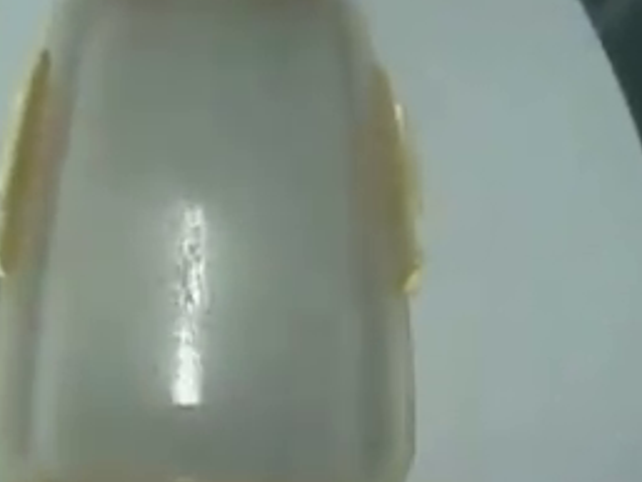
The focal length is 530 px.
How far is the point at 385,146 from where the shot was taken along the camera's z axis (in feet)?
0.540

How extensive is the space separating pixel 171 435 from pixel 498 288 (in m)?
0.110

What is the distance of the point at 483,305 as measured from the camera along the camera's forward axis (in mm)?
163

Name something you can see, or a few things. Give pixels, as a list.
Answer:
- clear plastic container (198, 275)

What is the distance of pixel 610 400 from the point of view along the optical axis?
16.5cm

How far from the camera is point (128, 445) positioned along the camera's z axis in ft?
0.369

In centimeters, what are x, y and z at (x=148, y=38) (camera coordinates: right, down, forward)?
(-5.3, -6.7, 15.7)

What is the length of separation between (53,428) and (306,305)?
71 millimetres

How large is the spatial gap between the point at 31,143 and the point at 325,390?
10.7 cm

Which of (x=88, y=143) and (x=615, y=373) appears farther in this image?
(x=615, y=373)

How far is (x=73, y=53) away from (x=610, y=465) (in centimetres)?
22.9

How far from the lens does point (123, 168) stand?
138 mm

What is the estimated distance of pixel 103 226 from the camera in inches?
5.13

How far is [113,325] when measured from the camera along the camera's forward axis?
122mm

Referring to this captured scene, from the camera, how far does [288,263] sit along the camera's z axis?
0.139 m

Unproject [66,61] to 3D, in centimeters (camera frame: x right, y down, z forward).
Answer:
(-7.7, -5.9, 14.7)

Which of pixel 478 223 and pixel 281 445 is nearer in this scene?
pixel 281 445

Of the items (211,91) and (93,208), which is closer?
(93,208)
